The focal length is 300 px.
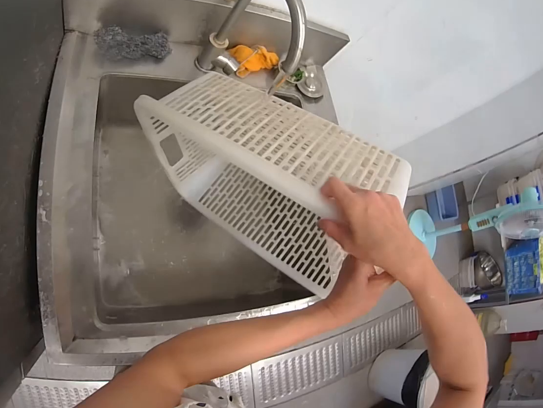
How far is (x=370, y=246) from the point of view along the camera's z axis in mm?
292

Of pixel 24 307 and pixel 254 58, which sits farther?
pixel 254 58

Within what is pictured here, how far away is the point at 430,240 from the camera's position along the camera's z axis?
237.1 cm

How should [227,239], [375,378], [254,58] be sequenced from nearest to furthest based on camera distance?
[254,58], [227,239], [375,378]

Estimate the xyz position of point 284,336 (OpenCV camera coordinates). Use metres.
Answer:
(0.018, 0.149, 0.317)

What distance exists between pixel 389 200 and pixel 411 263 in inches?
2.94

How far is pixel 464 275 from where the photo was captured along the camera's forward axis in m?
2.643

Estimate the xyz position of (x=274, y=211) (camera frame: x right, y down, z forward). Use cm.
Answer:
(0.8, 1.8, 74.5)

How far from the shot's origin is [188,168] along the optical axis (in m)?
0.715

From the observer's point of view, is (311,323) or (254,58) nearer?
(311,323)

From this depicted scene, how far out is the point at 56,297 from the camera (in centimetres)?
39.4

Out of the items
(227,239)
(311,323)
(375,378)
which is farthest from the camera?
(375,378)

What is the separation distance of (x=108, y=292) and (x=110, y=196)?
24.9cm

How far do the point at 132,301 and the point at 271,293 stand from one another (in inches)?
15.28

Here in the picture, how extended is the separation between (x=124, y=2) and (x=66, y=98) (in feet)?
0.781

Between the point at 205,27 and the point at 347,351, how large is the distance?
188.3cm

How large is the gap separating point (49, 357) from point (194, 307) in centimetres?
40.6

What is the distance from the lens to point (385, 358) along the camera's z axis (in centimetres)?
180.5

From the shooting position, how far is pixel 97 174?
27.47 inches

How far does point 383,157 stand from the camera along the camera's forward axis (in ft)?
1.424

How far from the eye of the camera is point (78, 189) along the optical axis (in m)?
0.456

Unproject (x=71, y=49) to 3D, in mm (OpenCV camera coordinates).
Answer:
(-425, -324, 478)
